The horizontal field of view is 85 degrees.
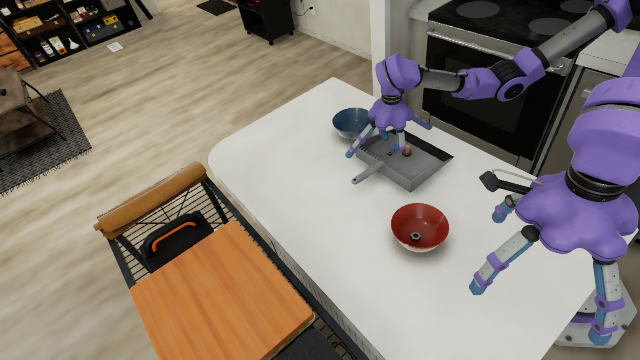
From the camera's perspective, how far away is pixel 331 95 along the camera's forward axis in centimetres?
150.7

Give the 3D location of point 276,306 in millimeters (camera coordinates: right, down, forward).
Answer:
(-87, 252, 699)

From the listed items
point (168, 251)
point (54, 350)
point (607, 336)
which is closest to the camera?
point (607, 336)

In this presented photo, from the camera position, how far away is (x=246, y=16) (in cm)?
421.5

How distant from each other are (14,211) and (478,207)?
3.26 m

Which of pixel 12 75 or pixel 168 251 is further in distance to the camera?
pixel 12 75

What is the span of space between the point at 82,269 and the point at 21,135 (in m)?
1.84

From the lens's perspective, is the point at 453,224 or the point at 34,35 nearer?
the point at 453,224

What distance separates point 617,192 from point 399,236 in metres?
0.59

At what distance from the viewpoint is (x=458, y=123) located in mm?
2184

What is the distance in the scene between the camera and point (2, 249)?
2429 mm

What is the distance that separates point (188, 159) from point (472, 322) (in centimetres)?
250.7

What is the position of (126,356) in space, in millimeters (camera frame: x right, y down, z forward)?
(-985, 899, 1788)

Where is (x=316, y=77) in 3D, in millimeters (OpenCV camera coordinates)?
(-34, -994, 3405)

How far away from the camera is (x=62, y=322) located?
1.97 metres

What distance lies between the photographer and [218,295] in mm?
734

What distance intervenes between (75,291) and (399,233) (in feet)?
6.89

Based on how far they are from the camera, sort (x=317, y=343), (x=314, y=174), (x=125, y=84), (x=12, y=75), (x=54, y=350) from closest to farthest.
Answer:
1. (x=317, y=343)
2. (x=314, y=174)
3. (x=54, y=350)
4. (x=12, y=75)
5. (x=125, y=84)

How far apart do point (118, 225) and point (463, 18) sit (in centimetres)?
182.4

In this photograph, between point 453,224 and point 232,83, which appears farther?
point 232,83

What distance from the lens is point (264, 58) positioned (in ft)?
12.59

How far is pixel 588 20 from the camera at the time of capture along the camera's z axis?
0.96 m

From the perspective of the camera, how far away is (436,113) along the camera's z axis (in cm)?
228.5
